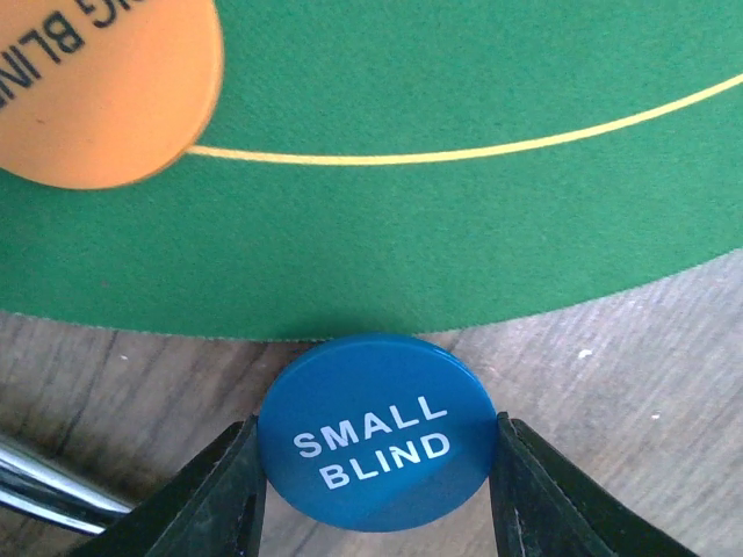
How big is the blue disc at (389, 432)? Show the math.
Real size ~ 4.6 cm
Edge pixels: (258, 432), (496, 432)
Size in pixels = 496 - 258 = 238 px
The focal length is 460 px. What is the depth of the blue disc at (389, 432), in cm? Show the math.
Distance = focal length * real size / size in pixels = 460 * 4.6 / 238 = 8.9 cm
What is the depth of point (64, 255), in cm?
8.5
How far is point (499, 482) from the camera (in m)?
0.065
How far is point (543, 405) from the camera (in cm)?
11.1
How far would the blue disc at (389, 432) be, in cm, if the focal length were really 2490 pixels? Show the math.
Distance = focal length * real size / size in pixels = 2490 * 4.6 / 238 = 48.1 cm
